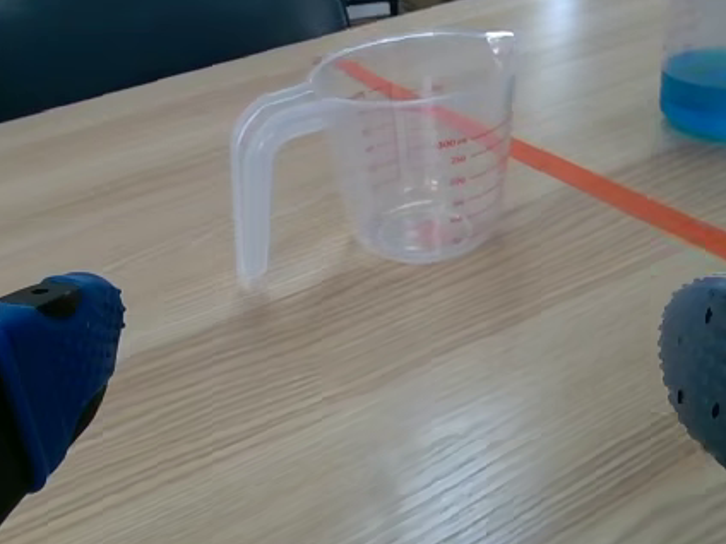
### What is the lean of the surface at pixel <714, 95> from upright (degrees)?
5°

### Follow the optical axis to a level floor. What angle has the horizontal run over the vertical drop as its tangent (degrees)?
57°

